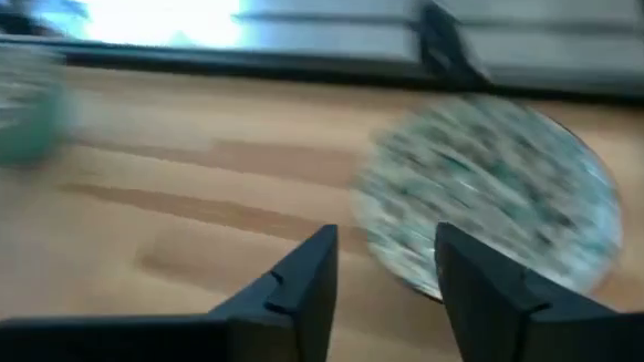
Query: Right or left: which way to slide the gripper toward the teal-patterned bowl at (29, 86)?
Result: Left
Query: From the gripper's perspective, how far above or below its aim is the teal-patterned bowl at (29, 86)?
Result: 1.8 cm up
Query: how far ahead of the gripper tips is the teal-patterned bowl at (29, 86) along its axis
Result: 25.2 cm
